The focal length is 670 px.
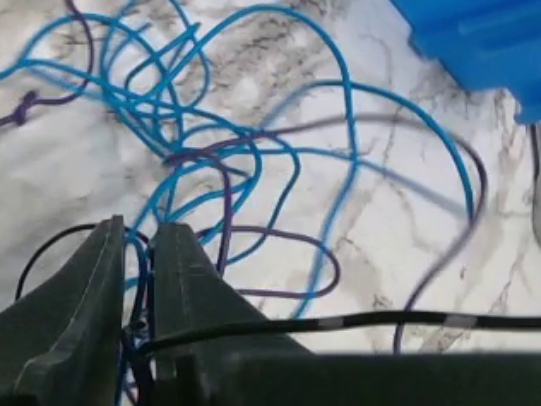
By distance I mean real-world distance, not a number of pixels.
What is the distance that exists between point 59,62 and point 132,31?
0.03 meters

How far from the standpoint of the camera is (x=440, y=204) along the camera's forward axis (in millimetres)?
352

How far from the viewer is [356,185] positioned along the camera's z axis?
306 millimetres

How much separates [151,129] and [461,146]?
19.9 centimetres

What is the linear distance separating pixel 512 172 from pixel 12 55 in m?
0.30

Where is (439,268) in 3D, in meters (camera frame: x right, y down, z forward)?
(0.081, 0.031, 0.346)

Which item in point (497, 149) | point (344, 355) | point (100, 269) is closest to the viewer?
point (344, 355)

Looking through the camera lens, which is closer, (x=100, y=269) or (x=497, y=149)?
(x=100, y=269)

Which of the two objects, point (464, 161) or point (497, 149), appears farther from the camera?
point (497, 149)

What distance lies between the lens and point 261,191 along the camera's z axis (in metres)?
0.26

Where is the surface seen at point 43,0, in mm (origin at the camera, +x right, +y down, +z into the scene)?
(-72, -64, 202)

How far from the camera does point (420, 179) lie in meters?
0.34

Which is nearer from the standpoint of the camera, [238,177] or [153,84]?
[153,84]

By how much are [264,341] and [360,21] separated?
25.8cm

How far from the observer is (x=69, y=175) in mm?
206

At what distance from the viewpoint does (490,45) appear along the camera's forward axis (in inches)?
12.91

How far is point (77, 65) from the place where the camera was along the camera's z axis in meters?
0.21

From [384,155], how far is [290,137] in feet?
0.20

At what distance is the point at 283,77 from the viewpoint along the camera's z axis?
27.8 centimetres

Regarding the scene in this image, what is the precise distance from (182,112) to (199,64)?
21 millimetres

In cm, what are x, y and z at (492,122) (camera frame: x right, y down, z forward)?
(12.3, -4.6, 39.6)

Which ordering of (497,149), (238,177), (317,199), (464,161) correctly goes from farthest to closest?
(497,149) > (464,161) > (317,199) > (238,177)

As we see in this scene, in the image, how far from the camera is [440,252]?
0.35 meters
